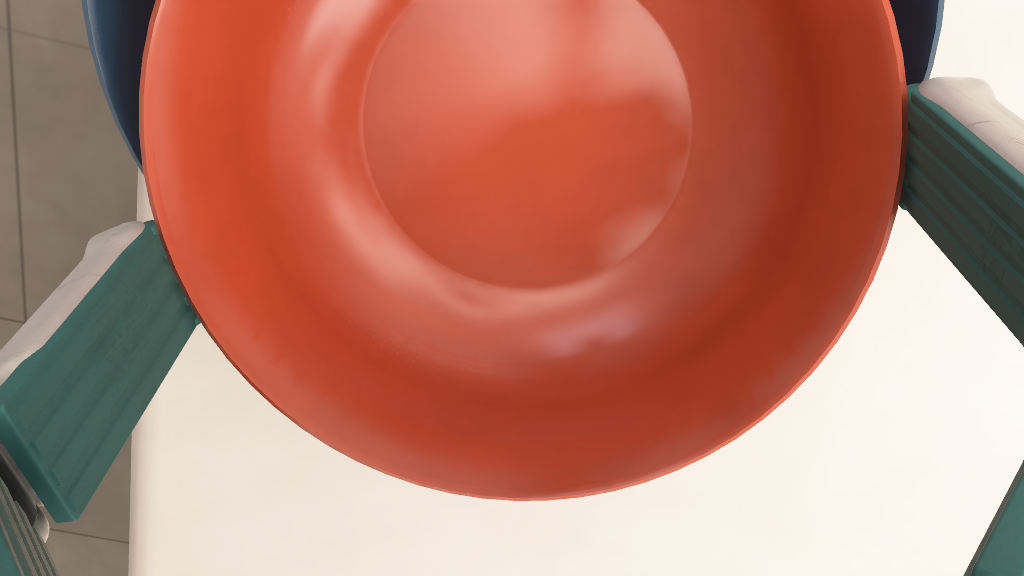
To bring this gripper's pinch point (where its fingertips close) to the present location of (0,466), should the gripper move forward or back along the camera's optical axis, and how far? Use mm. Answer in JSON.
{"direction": "back", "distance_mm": 42}

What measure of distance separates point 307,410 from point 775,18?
126 millimetres

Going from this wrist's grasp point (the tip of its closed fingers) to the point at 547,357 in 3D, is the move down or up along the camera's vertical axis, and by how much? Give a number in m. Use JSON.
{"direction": "down", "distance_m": 0.032}

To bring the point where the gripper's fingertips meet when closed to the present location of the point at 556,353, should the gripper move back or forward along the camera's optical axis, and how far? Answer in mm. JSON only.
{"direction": "forward", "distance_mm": 41}

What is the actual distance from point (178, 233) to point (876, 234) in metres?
0.134

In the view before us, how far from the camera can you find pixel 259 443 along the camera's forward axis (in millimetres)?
305

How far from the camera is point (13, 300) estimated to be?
1.302 metres

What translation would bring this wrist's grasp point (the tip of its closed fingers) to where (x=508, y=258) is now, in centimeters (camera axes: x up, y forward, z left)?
(-0.8, 4.3, 0.3)

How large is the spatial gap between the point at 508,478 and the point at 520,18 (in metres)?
0.101

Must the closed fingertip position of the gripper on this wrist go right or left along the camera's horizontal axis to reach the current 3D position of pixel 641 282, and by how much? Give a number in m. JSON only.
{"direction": "right", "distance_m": 0.029}

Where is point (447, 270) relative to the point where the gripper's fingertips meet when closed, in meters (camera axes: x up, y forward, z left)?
(-0.011, 0.045, 0.018)

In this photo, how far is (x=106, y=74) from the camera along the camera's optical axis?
17.0 cm

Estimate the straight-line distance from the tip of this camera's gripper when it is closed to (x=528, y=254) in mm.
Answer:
43

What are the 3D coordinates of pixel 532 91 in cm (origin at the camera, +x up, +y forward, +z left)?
(4.5, 20.1, -0.5)

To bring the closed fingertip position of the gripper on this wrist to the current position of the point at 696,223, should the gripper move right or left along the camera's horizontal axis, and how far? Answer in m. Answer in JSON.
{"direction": "right", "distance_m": 0.041}

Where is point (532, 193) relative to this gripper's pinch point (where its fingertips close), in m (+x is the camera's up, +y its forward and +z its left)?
(0.008, 0.037, -0.003)

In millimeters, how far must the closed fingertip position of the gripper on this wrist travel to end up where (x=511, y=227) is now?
40

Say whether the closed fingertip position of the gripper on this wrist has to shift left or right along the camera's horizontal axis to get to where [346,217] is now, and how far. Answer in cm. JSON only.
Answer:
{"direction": "left", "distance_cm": 4.2}

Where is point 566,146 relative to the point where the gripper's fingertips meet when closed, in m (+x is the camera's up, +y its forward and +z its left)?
(0.018, 0.033, -0.011)

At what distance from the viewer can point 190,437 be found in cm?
30.4
